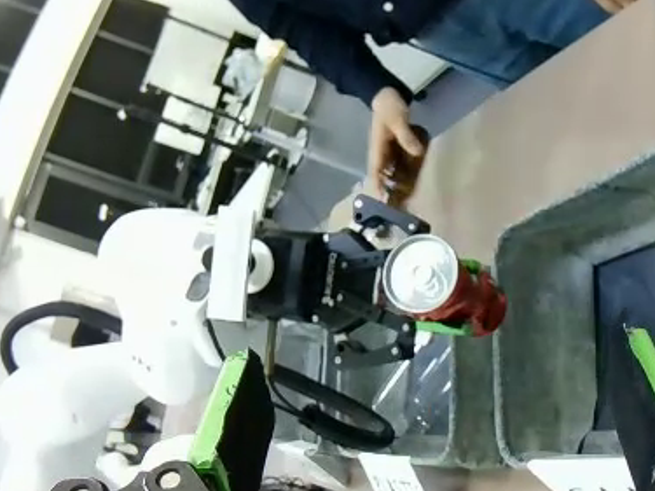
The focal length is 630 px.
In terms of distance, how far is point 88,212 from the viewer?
18.766 ft

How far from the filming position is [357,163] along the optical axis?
3.891 meters

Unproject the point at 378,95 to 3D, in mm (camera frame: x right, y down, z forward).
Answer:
(78, -237, 990)

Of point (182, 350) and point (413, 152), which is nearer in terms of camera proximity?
point (182, 350)

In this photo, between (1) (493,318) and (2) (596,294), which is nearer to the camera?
(1) (493,318)

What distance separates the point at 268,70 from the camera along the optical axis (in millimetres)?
3478

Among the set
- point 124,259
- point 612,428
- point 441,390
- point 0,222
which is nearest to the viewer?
point 612,428

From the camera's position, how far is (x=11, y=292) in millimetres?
5516

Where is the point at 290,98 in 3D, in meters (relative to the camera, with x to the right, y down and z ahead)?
(-0.287, -1.087, 4.679)

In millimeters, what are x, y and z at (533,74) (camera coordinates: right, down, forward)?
(273, -229, 800)

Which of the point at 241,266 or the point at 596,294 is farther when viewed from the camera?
the point at 596,294

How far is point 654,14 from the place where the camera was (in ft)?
1.963

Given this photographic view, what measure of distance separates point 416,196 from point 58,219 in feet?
17.504

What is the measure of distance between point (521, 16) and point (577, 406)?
23.56 inches

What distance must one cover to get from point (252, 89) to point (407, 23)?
293.6 cm

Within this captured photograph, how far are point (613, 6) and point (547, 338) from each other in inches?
21.43

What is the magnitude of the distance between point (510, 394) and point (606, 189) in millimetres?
202

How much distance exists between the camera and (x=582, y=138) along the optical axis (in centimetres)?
67.2

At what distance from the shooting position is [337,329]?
50.3 cm

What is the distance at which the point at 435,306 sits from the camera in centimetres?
42.0

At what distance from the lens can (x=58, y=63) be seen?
5.039 m

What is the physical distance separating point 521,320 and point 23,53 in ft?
17.915

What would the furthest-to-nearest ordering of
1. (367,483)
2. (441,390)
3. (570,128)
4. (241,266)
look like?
(367,483) > (441,390) > (570,128) > (241,266)
